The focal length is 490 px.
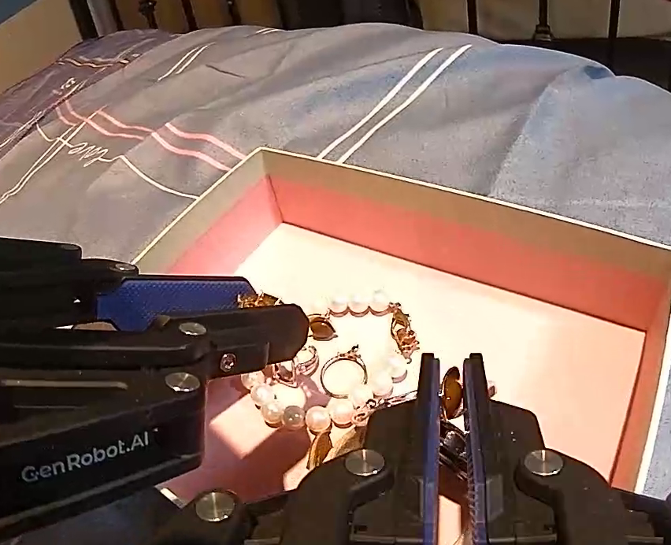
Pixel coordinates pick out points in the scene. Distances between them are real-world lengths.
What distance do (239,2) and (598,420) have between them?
89.9 centimetres

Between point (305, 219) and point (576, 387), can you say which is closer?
point (576, 387)

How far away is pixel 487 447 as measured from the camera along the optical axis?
83 millimetres

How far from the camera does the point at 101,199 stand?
0.313 meters

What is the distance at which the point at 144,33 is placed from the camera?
709 mm

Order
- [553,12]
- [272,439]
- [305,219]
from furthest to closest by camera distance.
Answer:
1. [553,12]
2. [305,219]
3. [272,439]

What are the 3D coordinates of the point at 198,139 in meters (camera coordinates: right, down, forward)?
(-0.100, -0.092, 0.329)

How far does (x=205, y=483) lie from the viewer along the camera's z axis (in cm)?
17.4

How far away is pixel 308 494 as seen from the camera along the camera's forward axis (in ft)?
0.243

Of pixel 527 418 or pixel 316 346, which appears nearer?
pixel 527 418

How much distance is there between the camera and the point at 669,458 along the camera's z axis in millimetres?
133

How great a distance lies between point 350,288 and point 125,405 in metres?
0.156

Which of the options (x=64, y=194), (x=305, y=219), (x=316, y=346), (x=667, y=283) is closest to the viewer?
(x=667, y=283)

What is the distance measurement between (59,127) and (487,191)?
46.2 cm

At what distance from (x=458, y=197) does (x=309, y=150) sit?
14.5 cm

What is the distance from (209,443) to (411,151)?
0.647 ft

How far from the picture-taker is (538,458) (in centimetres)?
7.5

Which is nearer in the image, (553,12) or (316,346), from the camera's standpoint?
(316,346)

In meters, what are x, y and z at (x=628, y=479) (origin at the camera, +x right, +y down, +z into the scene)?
(0.077, 0.060, 0.108)

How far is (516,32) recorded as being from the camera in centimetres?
101.1

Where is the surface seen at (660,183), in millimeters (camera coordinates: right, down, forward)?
(174, -48, 217)

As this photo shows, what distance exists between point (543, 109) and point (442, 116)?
0.066 m

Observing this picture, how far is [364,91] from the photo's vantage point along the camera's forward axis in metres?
0.323
